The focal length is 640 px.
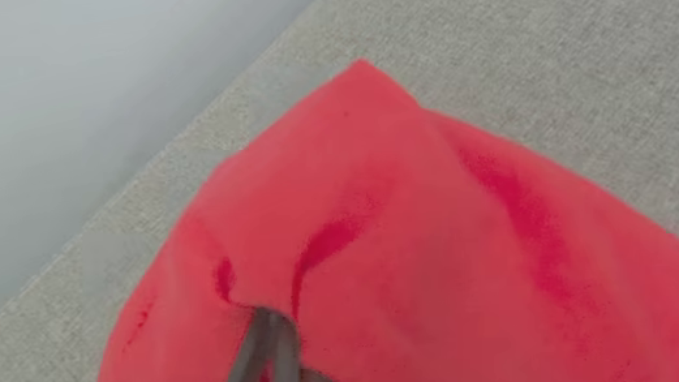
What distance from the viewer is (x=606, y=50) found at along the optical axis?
248 millimetres

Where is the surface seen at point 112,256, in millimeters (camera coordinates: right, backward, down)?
(-83, -231, 24)

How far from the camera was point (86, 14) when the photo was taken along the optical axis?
34.9 cm

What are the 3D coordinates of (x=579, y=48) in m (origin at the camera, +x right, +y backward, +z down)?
(0.091, -0.251, -0.054)

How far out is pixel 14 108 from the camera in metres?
0.347

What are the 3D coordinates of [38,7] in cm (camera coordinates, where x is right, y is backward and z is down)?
(-15.2, -32.8, -9.2)

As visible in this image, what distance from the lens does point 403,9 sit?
27.5 cm

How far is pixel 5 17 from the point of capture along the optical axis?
1.048ft

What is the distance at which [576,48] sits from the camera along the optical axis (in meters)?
0.251

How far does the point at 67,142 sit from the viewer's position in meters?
0.382

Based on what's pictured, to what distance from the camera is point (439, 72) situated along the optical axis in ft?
0.848

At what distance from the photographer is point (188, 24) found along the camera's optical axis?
0.400 metres
